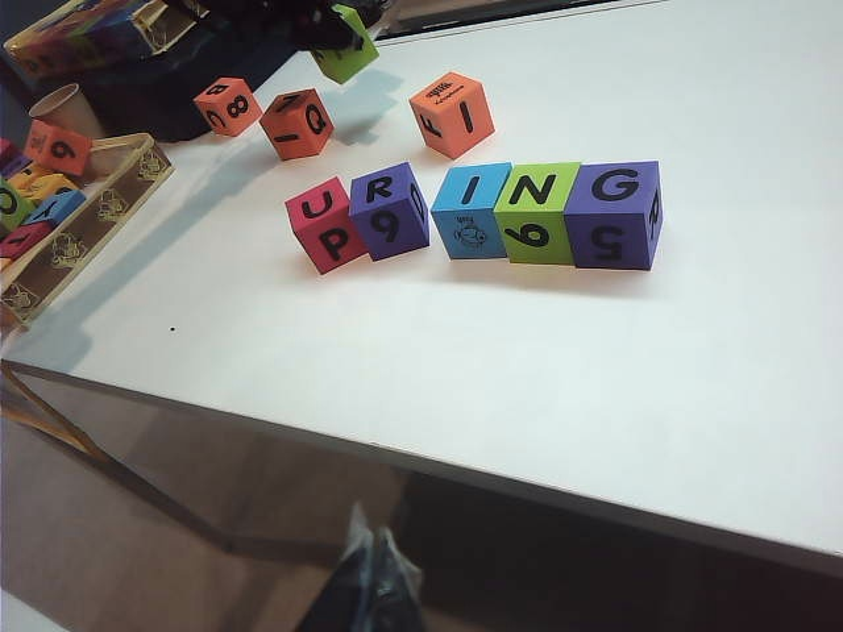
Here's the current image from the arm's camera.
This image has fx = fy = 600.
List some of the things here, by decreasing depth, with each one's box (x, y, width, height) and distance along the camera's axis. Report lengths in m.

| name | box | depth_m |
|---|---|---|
| paper cup | [29, 83, 76, 55] | 0.811 |
| orange letter block | [8, 162, 46, 32] | 0.777 |
| red letter block | [25, 120, 67, 55] | 0.776 |
| red letter block | [194, 78, 68, 59] | 0.750 |
| orange letter block | [24, 174, 54, 33] | 0.730 |
| wooden tray | [0, 133, 174, 201] | 0.701 |
| blue letter block | [22, 190, 64, 38] | 0.673 |
| red letter block | [0, 221, 53, 38] | 0.648 |
| red letter block | [261, 88, 74, 73] | 0.637 |
| red letter block | [410, 72, 84, 87] | 0.539 |
| red letter block | [286, 176, 81, 98] | 0.482 |
| purple letter block | [349, 162, 80, 99] | 0.468 |
| blue letter block | [431, 163, 81, 96] | 0.428 |
| purple letter block | [564, 162, 99, 108] | 0.374 |

